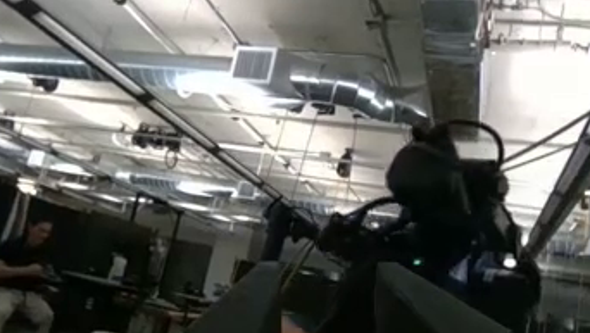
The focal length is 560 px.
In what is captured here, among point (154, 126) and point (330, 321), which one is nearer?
point (330, 321)

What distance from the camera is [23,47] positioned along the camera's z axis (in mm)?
4410

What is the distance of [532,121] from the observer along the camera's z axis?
3.965m

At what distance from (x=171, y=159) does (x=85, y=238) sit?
128.5cm

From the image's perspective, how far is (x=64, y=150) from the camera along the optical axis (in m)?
5.458

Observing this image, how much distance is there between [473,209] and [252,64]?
329.4 cm

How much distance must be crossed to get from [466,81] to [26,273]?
10.743 ft

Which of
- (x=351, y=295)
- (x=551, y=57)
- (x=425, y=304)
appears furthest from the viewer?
(x=551, y=57)

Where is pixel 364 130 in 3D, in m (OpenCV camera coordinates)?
(0.635, -0.328, 5.176)

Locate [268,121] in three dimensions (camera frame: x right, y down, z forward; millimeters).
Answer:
(-262, -425, 5376)

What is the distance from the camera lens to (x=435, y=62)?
3019 mm

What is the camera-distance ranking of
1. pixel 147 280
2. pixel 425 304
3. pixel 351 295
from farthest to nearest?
pixel 147 280, pixel 351 295, pixel 425 304

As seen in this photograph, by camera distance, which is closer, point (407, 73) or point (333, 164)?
point (407, 73)

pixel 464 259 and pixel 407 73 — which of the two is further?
pixel 407 73

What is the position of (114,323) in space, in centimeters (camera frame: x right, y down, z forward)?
(-145.7, 126.7, 441.4)

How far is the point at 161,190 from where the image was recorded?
17.583 feet

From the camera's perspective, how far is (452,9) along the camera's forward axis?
2.597 meters

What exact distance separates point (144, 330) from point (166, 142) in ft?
6.112

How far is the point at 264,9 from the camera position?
3588mm

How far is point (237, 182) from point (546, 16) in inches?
126.96

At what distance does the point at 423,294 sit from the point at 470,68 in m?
3.078

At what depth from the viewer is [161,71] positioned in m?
3.875

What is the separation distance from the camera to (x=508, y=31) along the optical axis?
3.138m
